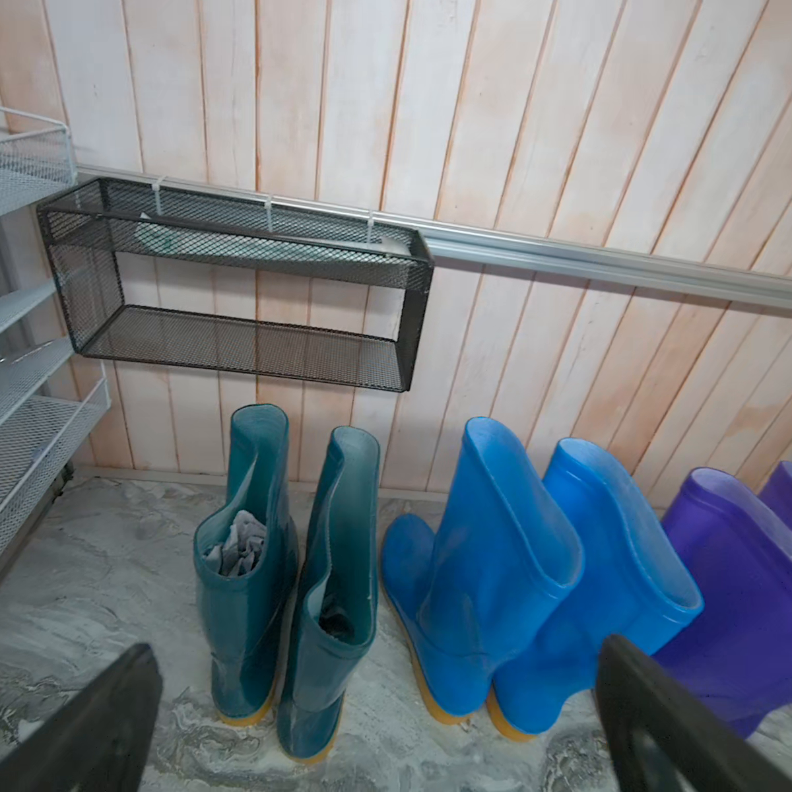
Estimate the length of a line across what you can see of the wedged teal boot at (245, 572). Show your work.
Real size ≈ 28.1 cm
Endpoints: (245, 406), (245, 725)
Apparent size = 725 - 406 = 319 px
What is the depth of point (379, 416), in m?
0.654
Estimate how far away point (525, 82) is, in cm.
45.3
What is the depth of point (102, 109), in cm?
44.4
